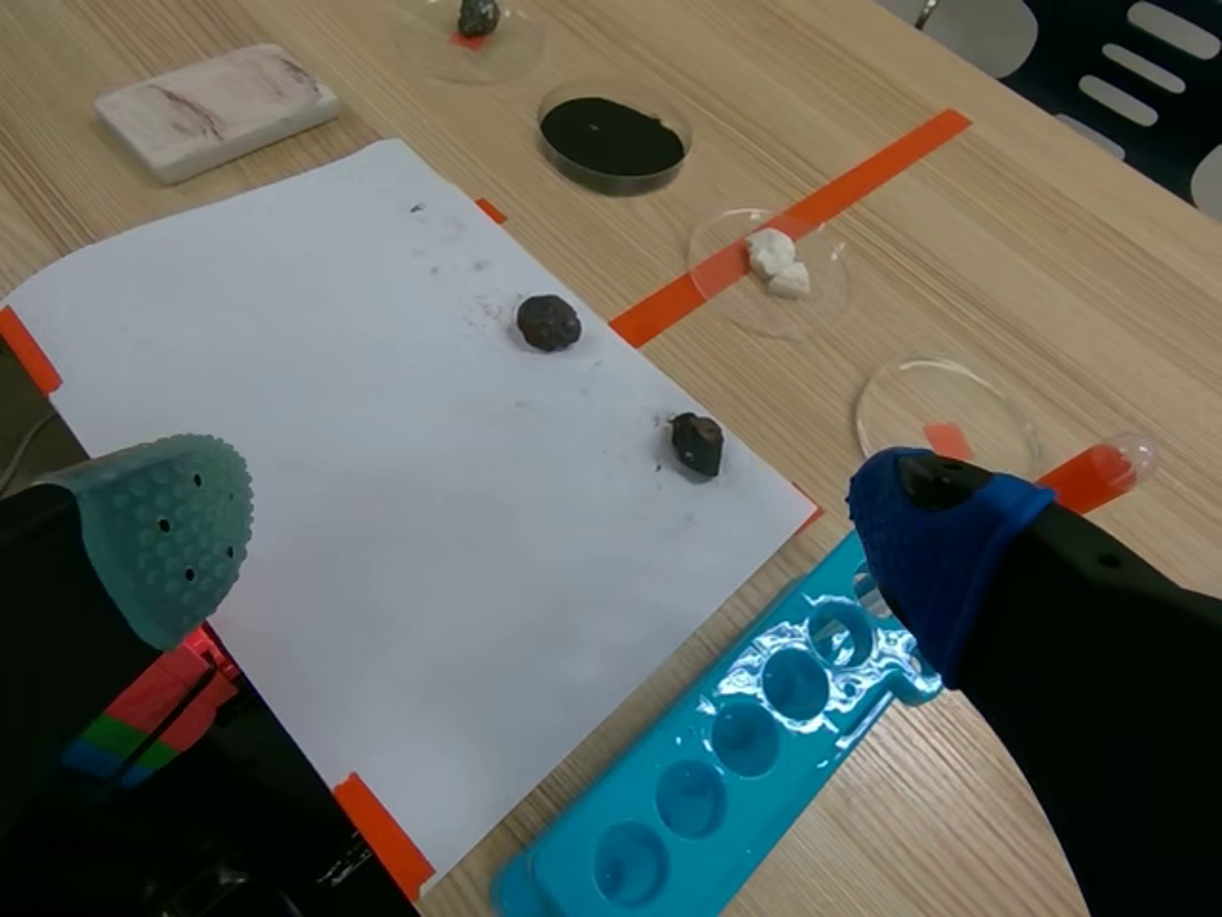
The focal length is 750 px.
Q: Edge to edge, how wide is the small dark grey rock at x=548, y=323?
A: About 0.026 meters across.
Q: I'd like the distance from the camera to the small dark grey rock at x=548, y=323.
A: 0.345 meters.
